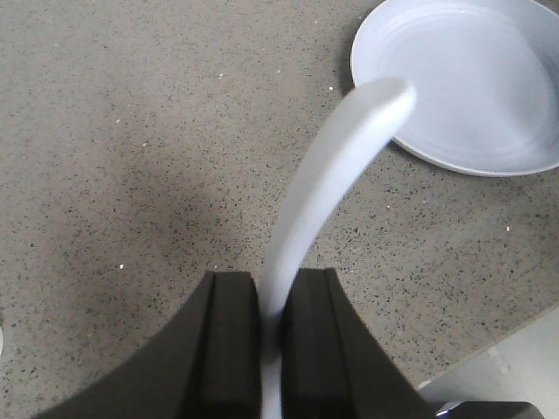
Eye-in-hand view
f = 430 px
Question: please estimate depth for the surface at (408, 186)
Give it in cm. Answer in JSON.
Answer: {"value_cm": 37.0}

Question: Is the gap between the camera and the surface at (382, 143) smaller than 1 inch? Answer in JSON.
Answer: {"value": false}

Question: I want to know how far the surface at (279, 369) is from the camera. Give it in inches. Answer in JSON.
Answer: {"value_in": 4.0}

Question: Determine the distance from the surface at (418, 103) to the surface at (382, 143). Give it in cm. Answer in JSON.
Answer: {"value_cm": 33.0}

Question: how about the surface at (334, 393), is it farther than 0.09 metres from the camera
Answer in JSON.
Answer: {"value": false}

